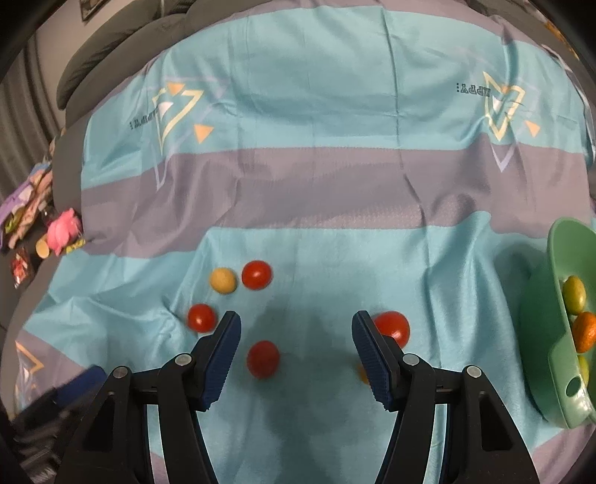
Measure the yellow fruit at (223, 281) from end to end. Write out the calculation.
Actual span: about 2.6 cm
Edges: (223, 267), (223, 293)
Apparent span = 293 - 267 = 26 px
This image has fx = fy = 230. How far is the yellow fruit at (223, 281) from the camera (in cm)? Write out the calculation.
Distance = focal length * actual span / apparent span = 230 * 2.6 / 26 = 23.0 cm
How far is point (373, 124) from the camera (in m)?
0.280
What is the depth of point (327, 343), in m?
0.173
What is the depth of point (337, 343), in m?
0.172
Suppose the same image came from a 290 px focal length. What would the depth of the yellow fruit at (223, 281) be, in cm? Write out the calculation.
Distance = focal length * actual span / apparent span = 290 * 2.6 / 26 = 29.0 cm
